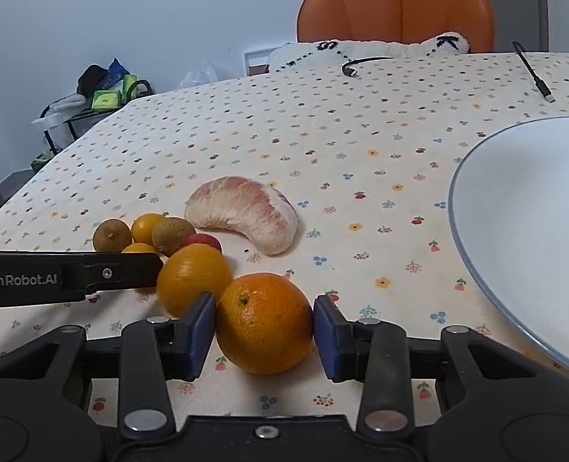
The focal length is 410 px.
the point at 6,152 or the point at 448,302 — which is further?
the point at 6,152

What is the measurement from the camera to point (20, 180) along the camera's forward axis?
2.340 metres

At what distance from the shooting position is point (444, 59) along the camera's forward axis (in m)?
0.463

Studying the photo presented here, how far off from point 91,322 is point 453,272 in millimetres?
195

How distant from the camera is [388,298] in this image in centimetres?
18.7

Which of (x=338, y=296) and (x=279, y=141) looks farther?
(x=279, y=141)

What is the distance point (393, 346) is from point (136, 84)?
1912 millimetres

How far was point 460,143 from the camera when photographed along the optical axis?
0.938 feet

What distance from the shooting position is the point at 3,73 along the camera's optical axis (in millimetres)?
1895

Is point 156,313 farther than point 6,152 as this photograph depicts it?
No

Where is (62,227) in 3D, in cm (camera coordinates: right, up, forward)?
(-18.2, 0.0, 30.3)

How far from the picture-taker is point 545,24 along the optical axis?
1312 millimetres

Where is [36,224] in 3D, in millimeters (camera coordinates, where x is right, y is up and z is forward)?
(-221, 3, 319)

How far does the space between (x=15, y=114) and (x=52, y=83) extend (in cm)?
43.2

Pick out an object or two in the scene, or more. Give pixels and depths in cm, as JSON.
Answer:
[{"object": "orange", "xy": [264, 323], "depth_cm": 12.5}, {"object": "white plate", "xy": [534, 332], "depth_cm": 11.1}]

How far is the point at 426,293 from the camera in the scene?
0.605ft

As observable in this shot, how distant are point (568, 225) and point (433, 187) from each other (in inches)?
3.64

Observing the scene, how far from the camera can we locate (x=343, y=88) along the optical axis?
0.436 m
